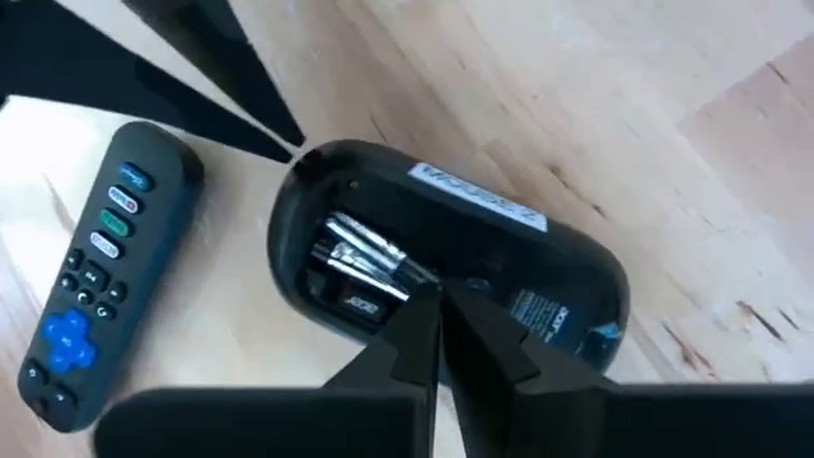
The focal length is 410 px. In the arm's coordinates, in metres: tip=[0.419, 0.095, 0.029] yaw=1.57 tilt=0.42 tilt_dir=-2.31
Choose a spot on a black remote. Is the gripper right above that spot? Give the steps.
Black remote: at (89, 293)
Going straight down, the gripper lands at: (467, 274)
Error right in the image: about -0.146 m
Error up in the image: about -0.012 m
Image right, in the arm's axes = (cos(yaw), sin(yaw)) = (cos(1.57), sin(1.57)) = (0.001, 1.000)
Image up, in the arm's axes = (-sin(yaw), cos(yaw)) = (-1.000, 0.001)
Move = error right * image right + error up * image up = -0.146 * (0.001, 1.000) + (-0.012) * (-1.000, 0.001) = (0.012, -0.146) m
New position = tip + move = (0.419, 0.095) + (0.012, -0.146) = (0.431, -0.051) m
Length of the move = sqrt(0.012^2 + (-0.146)^2) = 0.146 m
Lined up (within 0.02 m)? 0.146 >= 0.02, so no
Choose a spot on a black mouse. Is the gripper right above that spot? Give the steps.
Black mouse: at (509, 274)
Going straight down, the gripper lands at: (467, 274)
Error right in the image: about 0.016 m
Error up in the image: about 0.006 m
Image right, in the arm's axes = (cos(yaw), sin(yaw)) = (cos(1.57), sin(1.57)) = (0.001, 1.000)
Image up, in the arm's axes = (-sin(yaw), cos(yaw)) = (-1.000, 0.001)
Move = error right * image right + error up * image up = 0.016 * (0.001, 1.000) + 0.006 * (-1.000, 0.001) = (-0.006, 0.016) m
New position = tip + move = (0.419, 0.095) + (-0.006, 0.016) = (0.413, 0.111) m
Length of the move = sqrt((-0.006)^2 + 0.016^2) = 0.017 m
Lined up (within 0.02 m)? 0.017 < 0.02, so yes
